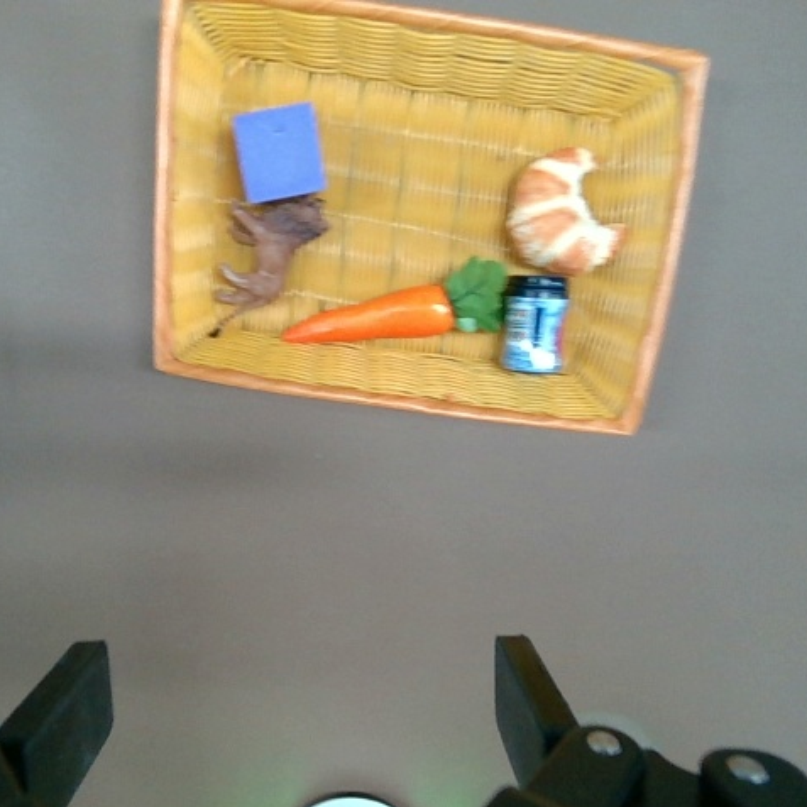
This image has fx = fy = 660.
Q: In which lateral direction, left or right, does the purple cube at (279, 153) sit relative to the gripper?
A: left
Q: In the wrist cam view, is the purple cube at (279, 153) up or down from where the gripper points, and by how much?
A: up: 209 millimetres
Q: how far do I still have to push forward to be even with the purple cube at (279, 153)
A: 342 millimetres
